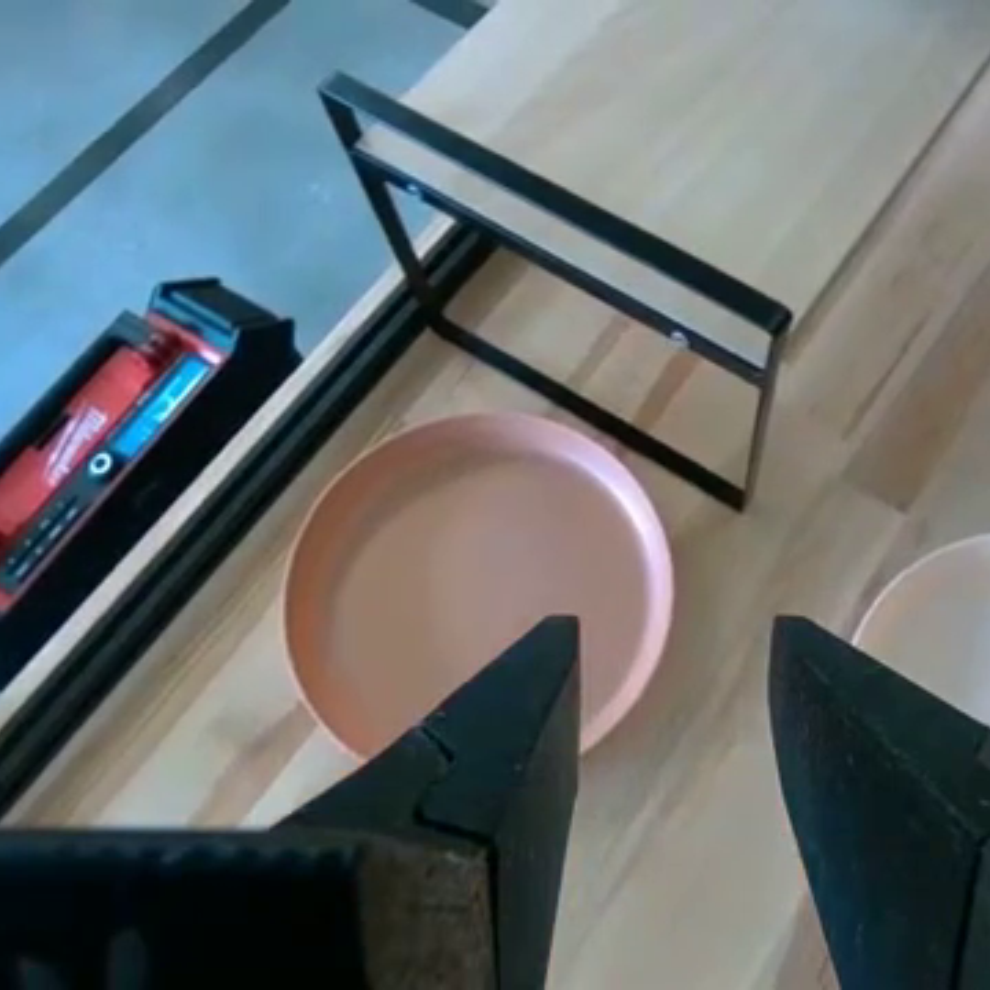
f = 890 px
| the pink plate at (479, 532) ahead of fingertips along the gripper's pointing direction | 12.7 in |
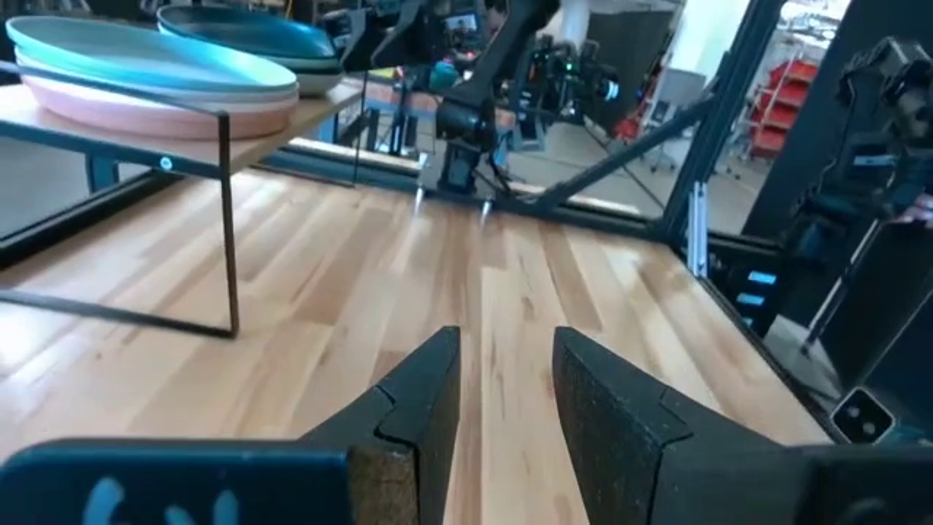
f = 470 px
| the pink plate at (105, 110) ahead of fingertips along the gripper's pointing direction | 8.1 in |
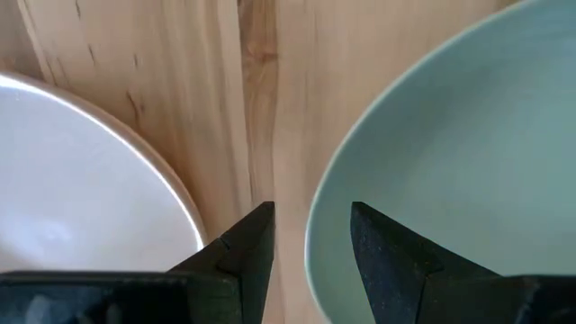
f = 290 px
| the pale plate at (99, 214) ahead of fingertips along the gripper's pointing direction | 1.6 in |
